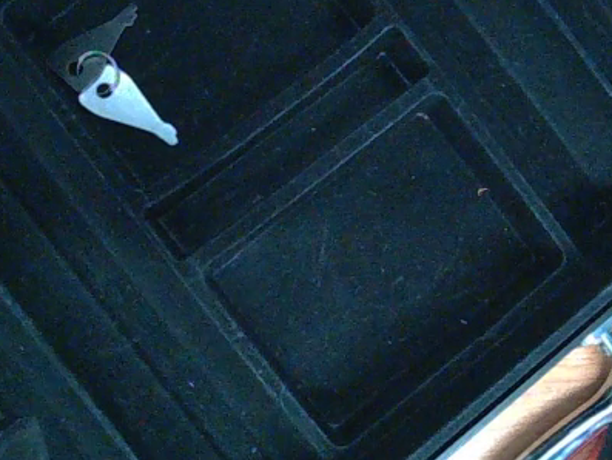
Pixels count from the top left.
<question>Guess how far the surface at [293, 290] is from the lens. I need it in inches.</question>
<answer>7.7 in</answer>
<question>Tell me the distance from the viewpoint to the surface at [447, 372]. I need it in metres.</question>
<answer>0.180 m</answer>
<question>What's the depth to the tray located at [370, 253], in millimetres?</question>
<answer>199 mm</answer>
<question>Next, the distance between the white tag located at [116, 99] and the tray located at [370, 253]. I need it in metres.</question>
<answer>0.097 m</answer>
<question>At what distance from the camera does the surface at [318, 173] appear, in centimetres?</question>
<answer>19.0 cm</answer>
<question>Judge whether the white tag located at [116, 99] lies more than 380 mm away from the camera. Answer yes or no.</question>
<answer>no</answer>
